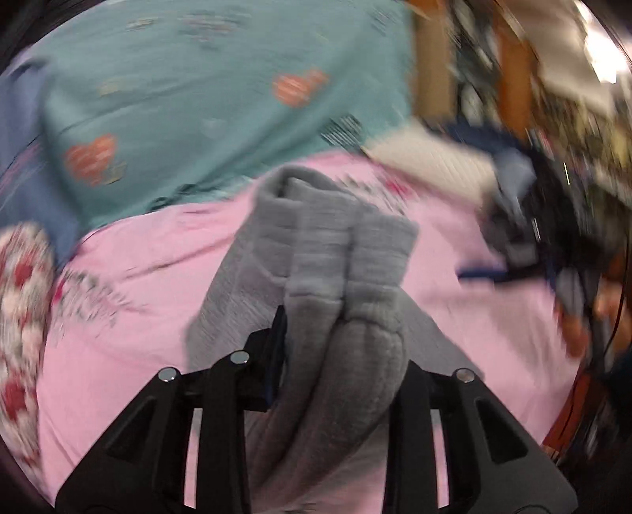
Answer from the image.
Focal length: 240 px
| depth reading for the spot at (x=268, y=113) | 56.3 centimetres |
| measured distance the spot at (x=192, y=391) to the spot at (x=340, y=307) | 6.0 centimetres |
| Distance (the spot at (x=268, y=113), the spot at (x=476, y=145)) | 58.0 centimetres |
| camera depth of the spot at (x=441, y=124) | 60.1 centimetres |
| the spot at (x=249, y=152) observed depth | 59.8 centimetres |
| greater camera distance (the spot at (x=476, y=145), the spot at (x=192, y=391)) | The spot at (x=476, y=145) |
